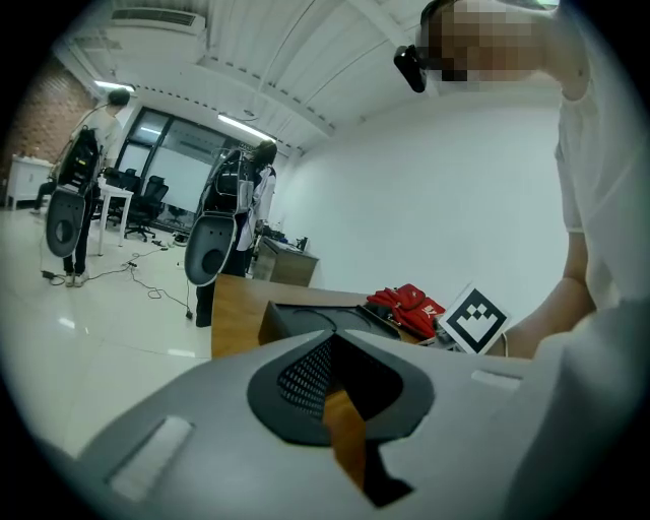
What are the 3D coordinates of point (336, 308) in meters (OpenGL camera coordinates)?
(0.021, -0.114, -0.340)

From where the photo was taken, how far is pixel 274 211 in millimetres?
3363

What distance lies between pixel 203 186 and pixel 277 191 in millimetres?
1779

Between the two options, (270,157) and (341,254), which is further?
(341,254)

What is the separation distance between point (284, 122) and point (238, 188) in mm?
2746

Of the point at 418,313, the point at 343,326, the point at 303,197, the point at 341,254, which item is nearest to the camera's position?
the point at 343,326

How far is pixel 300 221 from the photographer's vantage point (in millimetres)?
2299

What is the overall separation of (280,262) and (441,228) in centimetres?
136.5

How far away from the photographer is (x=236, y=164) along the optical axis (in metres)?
0.799

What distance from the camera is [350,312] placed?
0.348 metres

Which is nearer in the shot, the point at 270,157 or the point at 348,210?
the point at 270,157

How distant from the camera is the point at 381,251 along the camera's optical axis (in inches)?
46.21

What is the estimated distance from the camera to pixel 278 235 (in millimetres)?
2480

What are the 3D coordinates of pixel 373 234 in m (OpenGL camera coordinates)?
(0.389, 0.209, -1.265)

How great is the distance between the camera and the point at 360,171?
1.562 meters

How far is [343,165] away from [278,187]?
2.035m

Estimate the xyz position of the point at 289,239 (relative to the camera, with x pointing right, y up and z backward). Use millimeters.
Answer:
(-602, 312, -2406)

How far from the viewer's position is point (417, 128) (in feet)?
3.553

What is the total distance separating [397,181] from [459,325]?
1.364 meters

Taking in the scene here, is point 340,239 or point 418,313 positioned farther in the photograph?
point 340,239

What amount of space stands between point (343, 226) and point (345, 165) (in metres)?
0.913

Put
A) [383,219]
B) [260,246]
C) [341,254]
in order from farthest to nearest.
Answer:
[260,246]
[341,254]
[383,219]

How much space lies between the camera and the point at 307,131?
98.66 inches
